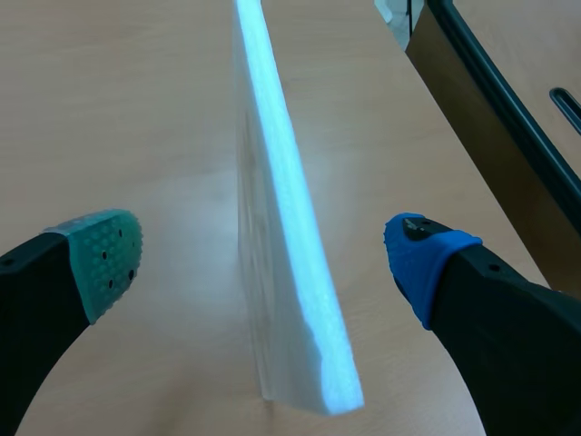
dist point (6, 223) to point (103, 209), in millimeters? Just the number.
54
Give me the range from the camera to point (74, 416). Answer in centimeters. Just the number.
17.0
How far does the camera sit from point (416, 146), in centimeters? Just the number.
27.7
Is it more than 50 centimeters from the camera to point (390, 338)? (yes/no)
No
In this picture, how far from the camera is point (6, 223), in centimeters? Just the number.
21.0
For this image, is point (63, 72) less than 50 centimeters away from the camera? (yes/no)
Yes
